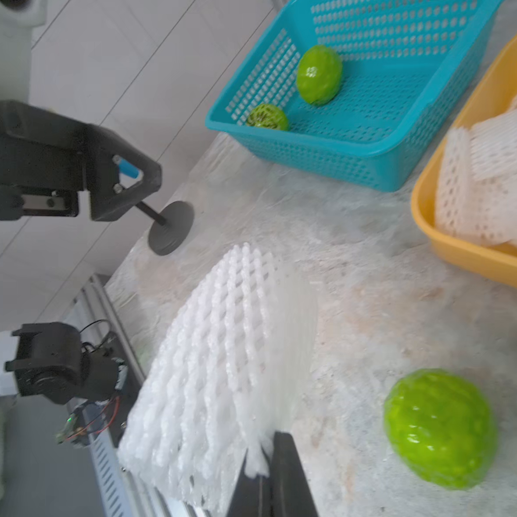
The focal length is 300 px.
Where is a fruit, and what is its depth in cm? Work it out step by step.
Location: (440, 429)
Endpoints: (416, 473), (465, 380)
Span in the image = √((465 − 416)² + (473 − 380)²) = 105 px
True span ≈ 7.1 cm
Depth = focal length × true span / span in the image = 300 × 7.1 / 105 = 20.3 cm
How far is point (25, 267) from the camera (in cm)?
63.2
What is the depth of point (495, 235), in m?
0.27
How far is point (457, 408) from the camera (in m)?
0.20
